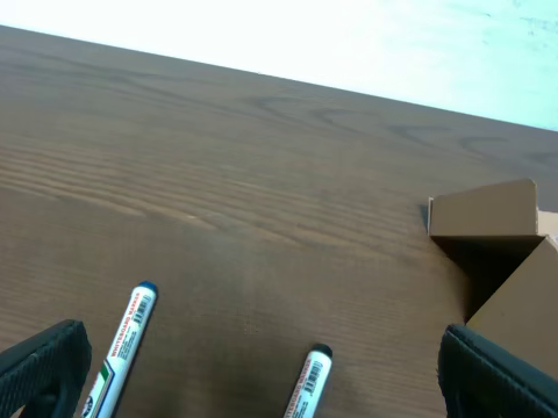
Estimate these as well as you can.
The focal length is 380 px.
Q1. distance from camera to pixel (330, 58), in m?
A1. 0.551m

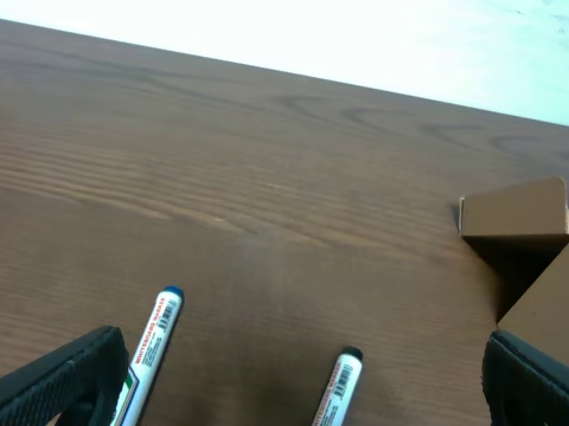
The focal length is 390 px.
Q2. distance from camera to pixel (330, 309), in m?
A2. 0.278m

